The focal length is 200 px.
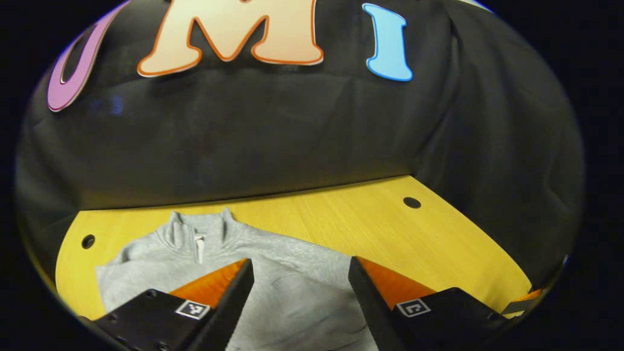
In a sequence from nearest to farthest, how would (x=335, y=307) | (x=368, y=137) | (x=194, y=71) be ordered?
(x=335, y=307), (x=194, y=71), (x=368, y=137)

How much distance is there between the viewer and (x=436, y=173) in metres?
0.620

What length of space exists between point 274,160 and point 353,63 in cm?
28.0

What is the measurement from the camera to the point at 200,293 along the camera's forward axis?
77 mm

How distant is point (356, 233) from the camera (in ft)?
1.146

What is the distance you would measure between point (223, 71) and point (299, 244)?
1.117ft

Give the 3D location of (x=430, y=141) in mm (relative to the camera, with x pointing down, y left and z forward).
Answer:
(-131, -395, 546)

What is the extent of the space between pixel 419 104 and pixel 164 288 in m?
0.711

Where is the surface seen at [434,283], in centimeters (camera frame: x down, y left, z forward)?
(21.2, -22.3, 23.7)

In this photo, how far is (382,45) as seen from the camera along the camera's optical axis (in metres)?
0.323

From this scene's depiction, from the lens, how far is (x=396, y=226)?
0.372 m

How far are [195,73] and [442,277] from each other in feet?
1.924

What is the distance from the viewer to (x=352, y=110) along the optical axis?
378 millimetres

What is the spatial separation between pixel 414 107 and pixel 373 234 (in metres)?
0.388

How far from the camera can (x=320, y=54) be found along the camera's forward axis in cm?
29.9

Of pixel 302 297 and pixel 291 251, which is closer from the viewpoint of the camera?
pixel 302 297

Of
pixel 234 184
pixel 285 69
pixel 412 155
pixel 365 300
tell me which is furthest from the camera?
pixel 412 155

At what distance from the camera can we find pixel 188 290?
0.076 metres

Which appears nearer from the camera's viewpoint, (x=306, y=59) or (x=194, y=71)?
(x=194, y=71)

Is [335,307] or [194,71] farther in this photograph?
[194,71]

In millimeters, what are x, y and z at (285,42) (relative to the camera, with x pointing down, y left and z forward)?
(-269, 41, 263)

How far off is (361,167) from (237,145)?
0.303 metres

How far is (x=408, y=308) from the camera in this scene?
0.061m
